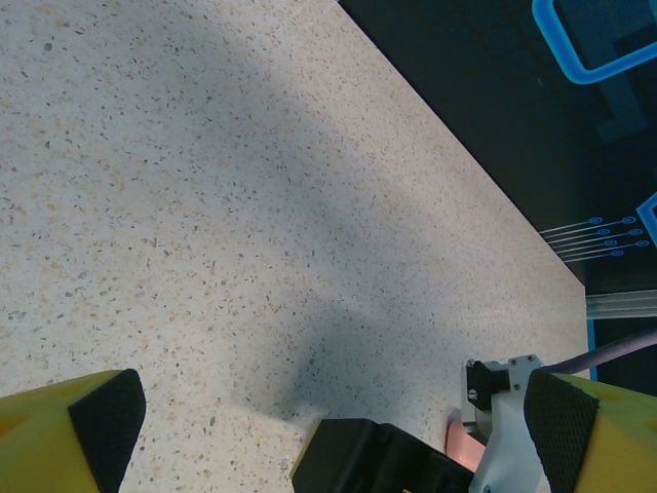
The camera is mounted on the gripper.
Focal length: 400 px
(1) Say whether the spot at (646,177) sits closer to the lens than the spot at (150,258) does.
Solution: No.
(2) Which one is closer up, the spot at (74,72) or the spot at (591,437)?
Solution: The spot at (591,437).
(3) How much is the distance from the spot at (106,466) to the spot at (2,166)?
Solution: 181 mm.
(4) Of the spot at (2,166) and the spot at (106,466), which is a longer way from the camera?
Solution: The spot at (2,166).
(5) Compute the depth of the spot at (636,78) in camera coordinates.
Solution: 417 mm.
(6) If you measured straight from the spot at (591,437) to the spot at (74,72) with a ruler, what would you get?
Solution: 281 mm.
